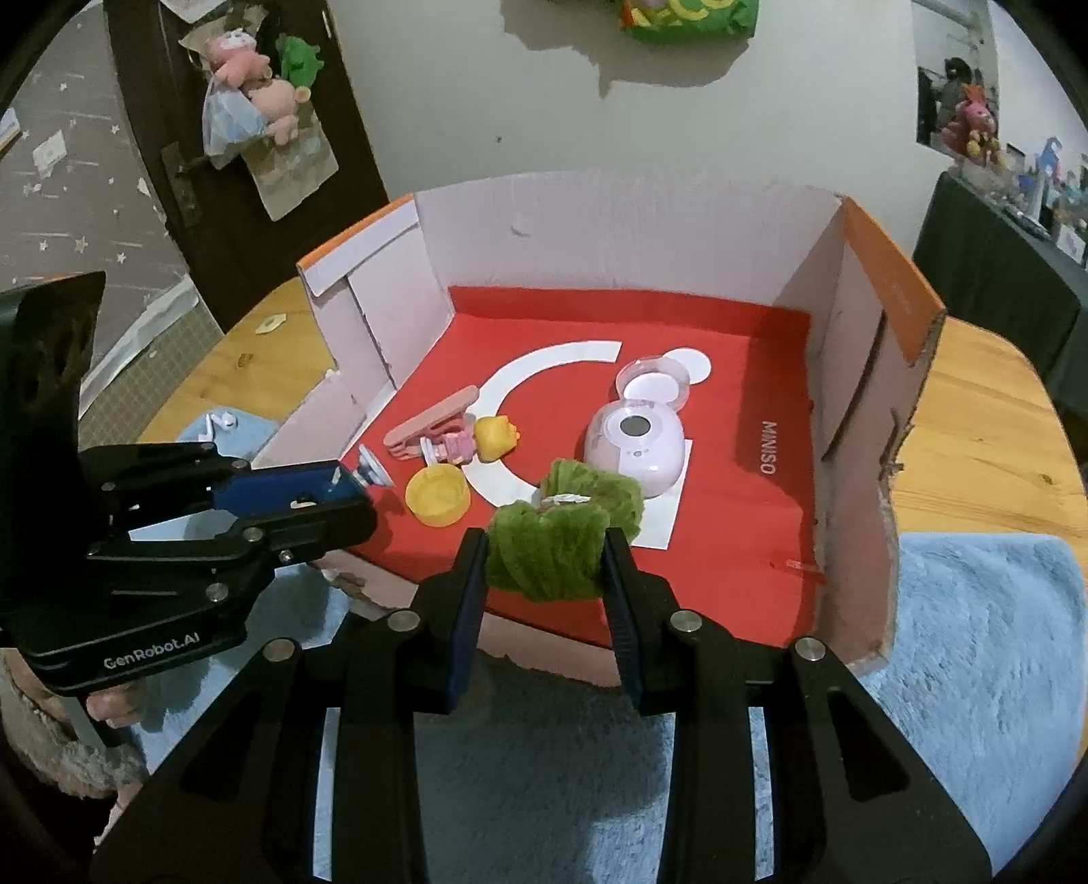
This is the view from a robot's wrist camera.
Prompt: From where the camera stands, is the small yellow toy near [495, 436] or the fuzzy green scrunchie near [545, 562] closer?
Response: The fuzzy green scrunchie is the nearer one.

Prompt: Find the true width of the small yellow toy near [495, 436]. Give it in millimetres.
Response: Around 23 mm, I'd say.

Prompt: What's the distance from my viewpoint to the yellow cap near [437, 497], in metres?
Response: 0.192 m.

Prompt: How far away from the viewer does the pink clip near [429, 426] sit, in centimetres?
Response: The pink clip near [429, 426] sits about 21.4 cm away.

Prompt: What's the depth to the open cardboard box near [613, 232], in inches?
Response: About 9.1 in from the camera.

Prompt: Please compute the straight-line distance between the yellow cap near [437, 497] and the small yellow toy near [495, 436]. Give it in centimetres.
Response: I get 4.2 cm.

